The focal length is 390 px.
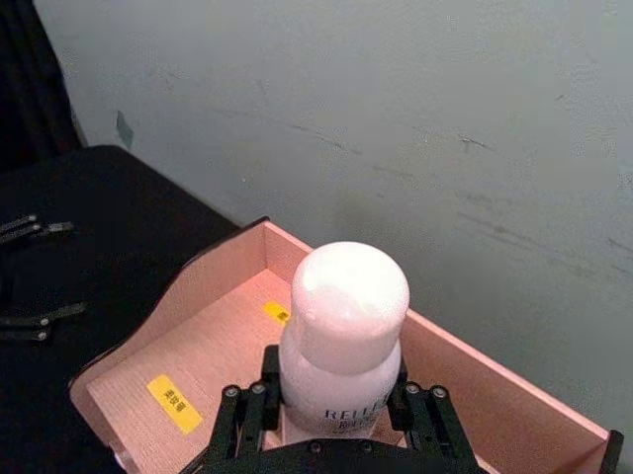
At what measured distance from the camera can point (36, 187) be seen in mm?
628

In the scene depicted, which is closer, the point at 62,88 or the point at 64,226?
the point at 64,226

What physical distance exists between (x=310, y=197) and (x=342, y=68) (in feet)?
0.484

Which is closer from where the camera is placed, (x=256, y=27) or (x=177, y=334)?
(x=177, y=334)

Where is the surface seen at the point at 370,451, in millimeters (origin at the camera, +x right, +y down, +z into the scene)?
(15, 56, 100)

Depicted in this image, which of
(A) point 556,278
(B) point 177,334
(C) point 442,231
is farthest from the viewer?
(C) point 442,231

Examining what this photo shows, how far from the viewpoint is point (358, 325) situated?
0.100 m

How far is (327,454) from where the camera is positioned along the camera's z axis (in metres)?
0.100

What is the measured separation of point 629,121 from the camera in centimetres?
21.2

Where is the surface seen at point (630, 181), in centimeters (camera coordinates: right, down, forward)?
(18.4, -3.3, 22.5)

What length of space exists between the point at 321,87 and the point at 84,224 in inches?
16.22

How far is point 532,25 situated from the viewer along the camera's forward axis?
222mm

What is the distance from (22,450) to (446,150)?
0.415 m

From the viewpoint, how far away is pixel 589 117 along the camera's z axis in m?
0.223

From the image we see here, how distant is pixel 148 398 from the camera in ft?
0.873

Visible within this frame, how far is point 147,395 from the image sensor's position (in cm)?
26.7

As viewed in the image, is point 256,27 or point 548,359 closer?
point 548,359

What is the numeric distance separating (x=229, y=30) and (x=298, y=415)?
0.386 meters

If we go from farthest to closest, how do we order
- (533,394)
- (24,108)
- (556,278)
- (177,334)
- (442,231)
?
1. (24,108)
2. (442,231)
3. (177,334)
4. (556,278)
5. (533,394)

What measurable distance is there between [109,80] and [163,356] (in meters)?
0.557

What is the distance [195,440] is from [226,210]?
379 mm

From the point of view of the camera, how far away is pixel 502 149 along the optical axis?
0.266 metres

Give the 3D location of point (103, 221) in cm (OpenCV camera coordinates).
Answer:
(-30.5, -2.3, 56.1)
